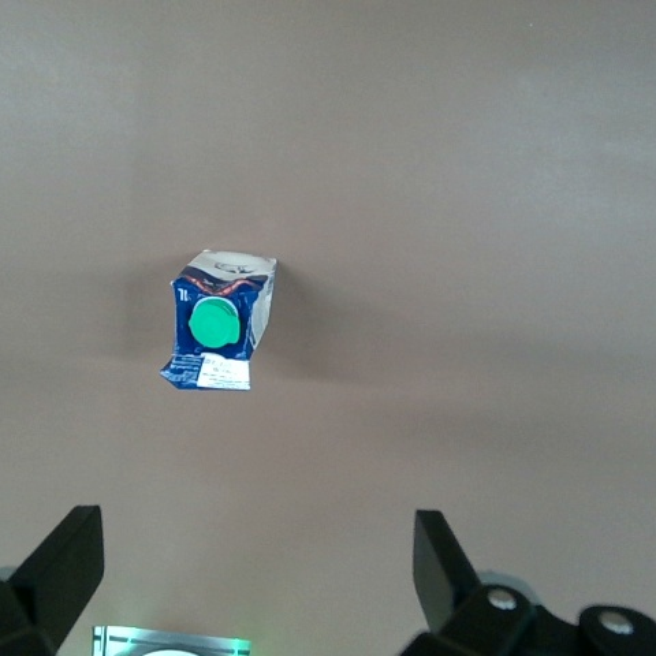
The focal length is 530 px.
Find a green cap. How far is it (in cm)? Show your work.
Position in the image: (215, 324)
Opposite edges: (189, 322), (239, 322)
Apparent size = 239 − 189 = 50 px
True size ≈ 3.4 cm
Distance = focal length × true size / apparent size = 530 × 3.4 / 50 = 36.0 cm
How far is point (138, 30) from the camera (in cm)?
48.3
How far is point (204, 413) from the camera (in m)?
0.582
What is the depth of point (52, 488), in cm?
60.4
